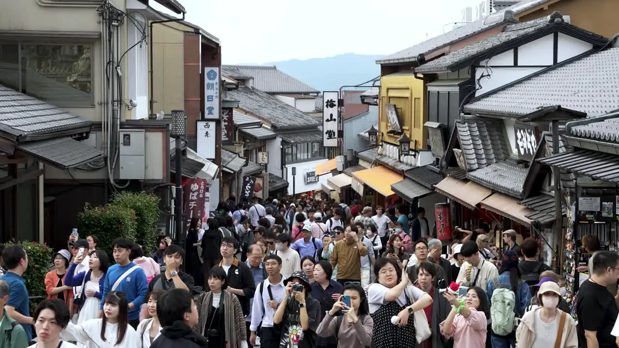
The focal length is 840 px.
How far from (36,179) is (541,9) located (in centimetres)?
1734

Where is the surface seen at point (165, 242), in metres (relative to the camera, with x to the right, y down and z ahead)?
(-2.61, 1.24, 15.23)

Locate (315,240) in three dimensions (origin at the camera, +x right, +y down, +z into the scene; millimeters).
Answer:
(102, 1227, 15445)

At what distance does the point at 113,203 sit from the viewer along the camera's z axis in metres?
16.3

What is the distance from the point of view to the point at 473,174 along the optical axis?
58.7 feet

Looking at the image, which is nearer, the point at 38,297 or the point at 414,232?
the point at 38,297

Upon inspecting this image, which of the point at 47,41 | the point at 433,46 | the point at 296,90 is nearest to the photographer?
the point at 47,41

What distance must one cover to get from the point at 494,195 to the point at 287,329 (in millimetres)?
8077

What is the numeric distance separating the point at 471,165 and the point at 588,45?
15.4 feet

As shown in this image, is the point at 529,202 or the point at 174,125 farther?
the point at 174,125

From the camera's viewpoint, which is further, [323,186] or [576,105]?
[323,186]

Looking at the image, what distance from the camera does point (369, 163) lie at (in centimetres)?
3706

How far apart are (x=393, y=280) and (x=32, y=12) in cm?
1160

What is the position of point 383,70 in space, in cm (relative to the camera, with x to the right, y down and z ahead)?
(289, -404, 3284)

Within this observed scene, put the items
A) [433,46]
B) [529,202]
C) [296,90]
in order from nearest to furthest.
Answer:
[529,202]
[433,46]
[296,90]

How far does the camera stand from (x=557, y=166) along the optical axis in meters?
11.4

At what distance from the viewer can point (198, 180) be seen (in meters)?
22.3

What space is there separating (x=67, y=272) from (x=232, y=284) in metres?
2.02

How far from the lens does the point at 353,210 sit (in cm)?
2625

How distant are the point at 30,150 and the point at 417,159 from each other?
49.5ft

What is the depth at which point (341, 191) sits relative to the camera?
43.1 metres

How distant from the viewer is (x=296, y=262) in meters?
13.3

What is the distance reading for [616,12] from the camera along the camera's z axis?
23.7m
